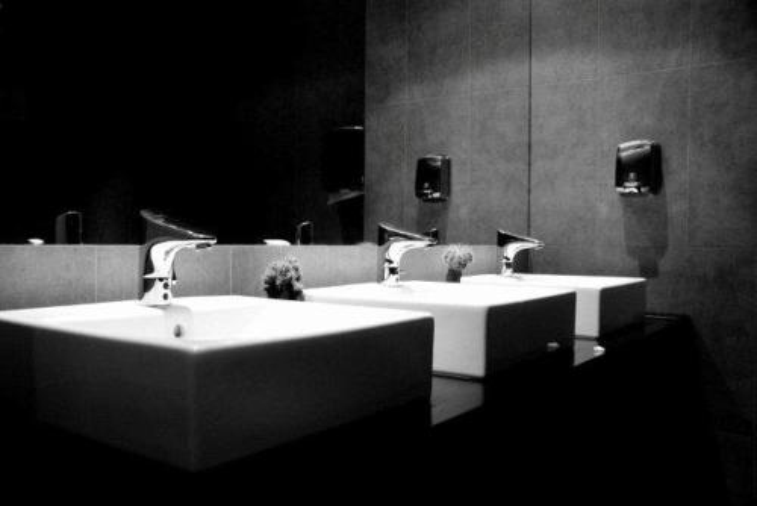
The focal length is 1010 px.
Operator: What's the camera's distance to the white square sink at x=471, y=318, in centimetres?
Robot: 221 cm
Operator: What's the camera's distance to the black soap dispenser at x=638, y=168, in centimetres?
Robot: 340 cm
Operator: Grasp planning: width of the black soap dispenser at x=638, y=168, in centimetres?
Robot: 15 cm
